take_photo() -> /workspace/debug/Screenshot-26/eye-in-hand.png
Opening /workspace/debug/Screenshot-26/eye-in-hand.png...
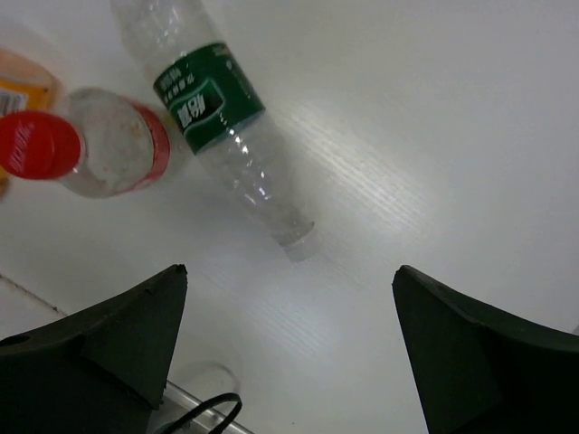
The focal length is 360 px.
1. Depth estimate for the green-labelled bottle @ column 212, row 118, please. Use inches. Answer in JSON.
{"answer_in": 9.4}
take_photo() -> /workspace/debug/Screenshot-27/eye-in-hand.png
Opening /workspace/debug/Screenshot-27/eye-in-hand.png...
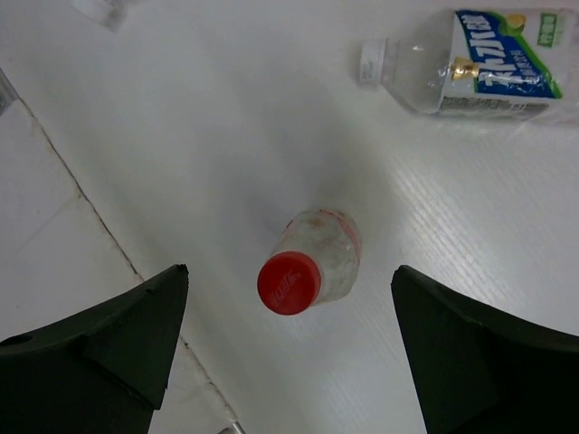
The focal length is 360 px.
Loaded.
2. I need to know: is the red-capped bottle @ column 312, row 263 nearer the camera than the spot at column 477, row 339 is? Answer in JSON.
{"answer": false}
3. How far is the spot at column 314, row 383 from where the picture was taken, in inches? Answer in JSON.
{"answer_in": 13.2}
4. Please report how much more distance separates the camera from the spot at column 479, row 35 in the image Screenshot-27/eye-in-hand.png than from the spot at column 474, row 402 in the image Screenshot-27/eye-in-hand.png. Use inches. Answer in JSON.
{"answer_in": 5.5}
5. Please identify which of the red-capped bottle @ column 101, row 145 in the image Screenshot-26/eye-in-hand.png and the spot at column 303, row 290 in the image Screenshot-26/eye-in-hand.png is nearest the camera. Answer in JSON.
{"answer": "red-capped bottle @ column 101, row 145 in the image Screenshot-26/eye-in-hand.png"}
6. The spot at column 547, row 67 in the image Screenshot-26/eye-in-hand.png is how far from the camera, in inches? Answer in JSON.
{"answer_in": 11.6}
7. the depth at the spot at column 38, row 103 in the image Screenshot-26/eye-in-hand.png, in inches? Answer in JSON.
{"answer_in": 10.1}
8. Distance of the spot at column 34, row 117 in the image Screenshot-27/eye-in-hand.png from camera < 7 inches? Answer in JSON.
{"answer": false}
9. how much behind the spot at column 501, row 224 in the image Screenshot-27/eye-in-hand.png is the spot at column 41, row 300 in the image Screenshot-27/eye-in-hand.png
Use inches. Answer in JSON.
{"answer_in": 4.2}
